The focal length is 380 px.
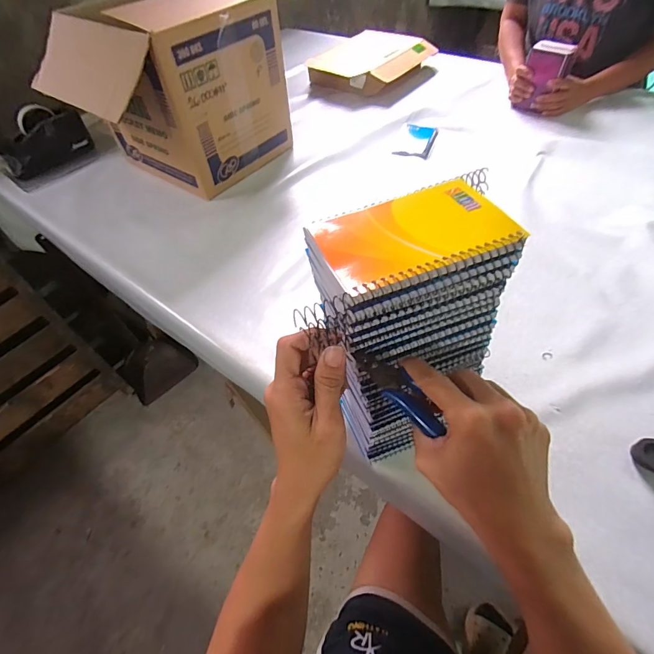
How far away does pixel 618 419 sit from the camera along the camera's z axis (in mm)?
464

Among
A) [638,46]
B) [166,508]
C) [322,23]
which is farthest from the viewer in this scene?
[322,23]

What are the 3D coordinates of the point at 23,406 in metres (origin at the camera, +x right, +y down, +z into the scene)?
(-0.979, 0.257, 1.229)

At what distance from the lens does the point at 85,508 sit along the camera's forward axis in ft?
3.936

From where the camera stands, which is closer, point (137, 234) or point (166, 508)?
point (137, 234)

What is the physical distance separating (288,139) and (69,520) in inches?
50.75

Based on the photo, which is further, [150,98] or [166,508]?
[166,508]

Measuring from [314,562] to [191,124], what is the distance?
1.130m

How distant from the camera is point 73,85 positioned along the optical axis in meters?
0.672

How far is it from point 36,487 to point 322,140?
4.522 ft

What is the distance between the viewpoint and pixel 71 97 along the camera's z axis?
669mm

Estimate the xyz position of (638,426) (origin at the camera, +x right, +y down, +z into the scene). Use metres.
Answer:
(0.375, 0.119, 0.459)

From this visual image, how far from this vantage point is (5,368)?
3.755 feet

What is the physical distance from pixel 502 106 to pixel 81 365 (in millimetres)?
1502

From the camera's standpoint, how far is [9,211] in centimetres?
96.6

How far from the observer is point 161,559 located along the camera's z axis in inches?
43.58

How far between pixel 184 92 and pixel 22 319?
2.966 ft

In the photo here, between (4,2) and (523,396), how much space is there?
1.405 meters

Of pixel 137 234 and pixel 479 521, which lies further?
pixel 137 234

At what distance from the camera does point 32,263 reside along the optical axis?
1.193 meters

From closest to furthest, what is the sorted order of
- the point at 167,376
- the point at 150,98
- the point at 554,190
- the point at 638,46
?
the point at 150,98 → the point at 554,190 → the point at 638,46 → the point at 167,376

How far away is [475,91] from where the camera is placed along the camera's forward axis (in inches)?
40.59

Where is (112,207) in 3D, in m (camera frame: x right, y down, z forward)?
(-0.440, -0.245, 0.781)
